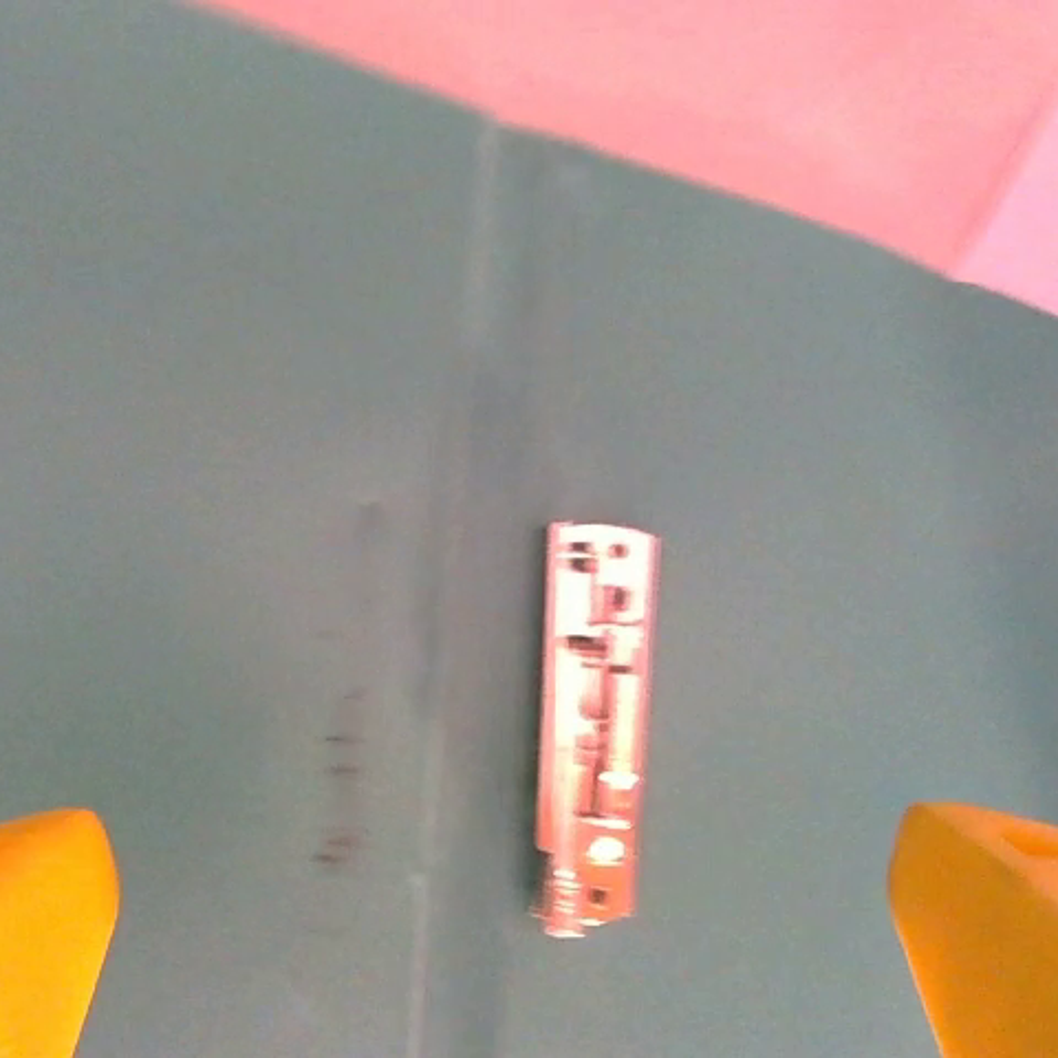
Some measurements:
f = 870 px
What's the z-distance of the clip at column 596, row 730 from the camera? Estimated at 0.22 meters.
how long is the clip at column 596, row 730 That's around 0.10 meters.
